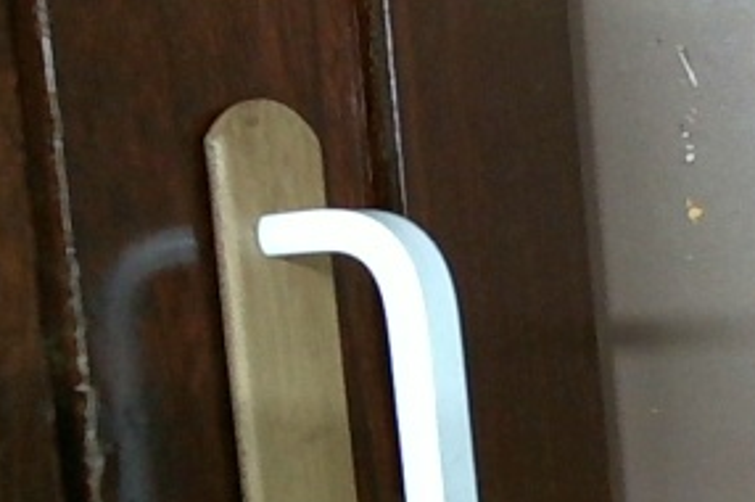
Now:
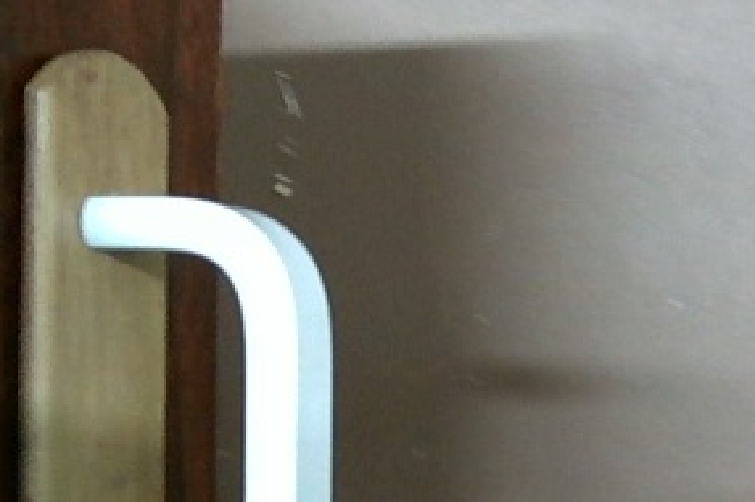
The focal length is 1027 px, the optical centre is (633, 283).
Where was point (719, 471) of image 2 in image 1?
out of view
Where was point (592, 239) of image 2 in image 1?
out of view
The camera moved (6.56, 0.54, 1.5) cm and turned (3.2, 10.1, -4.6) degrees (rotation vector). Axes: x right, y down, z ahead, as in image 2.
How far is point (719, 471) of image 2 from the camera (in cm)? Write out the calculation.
In image 1: out of view, so can't triangulate
Estimated depth ≈ 27.9 cm
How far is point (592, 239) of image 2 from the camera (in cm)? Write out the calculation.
In image 1: out of view, so can't triangulate
Estimated depth ≈ 28.5 cm
